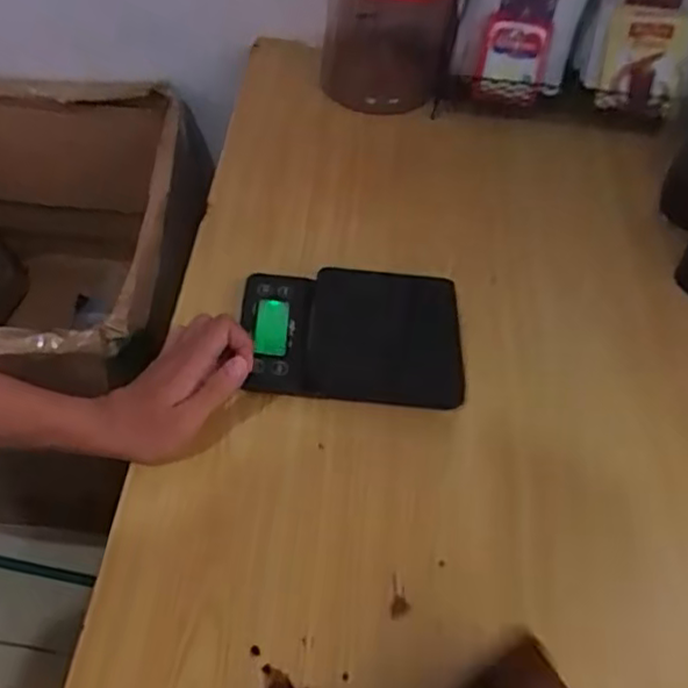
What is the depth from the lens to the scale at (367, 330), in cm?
63.8
